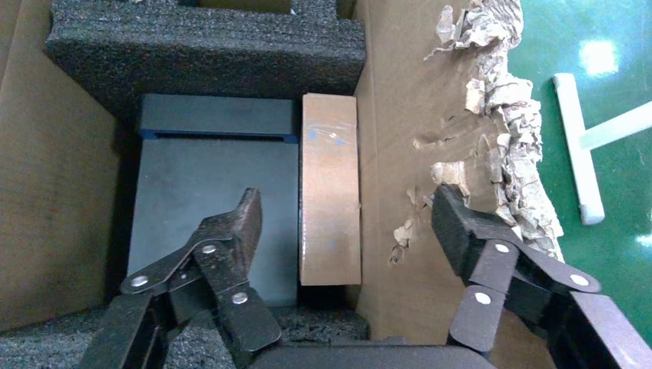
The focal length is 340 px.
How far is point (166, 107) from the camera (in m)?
0.347
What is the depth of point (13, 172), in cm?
25.6
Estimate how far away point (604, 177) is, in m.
1.107
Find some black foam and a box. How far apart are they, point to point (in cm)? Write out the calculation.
Black foam: pixel (157, 46), depth: about 28.4 cm
Box: pixel (329, 260), depth: about 31.3 cm
Gap across the image: about 23.9 cm
Depth gap = 31.3 - 28.4 = 2.9 cm
Distance = sqrt(gap across the image^2 + depth gap^2) = sqrt(23.9^2 + 2.9^2) = 24.1 cm
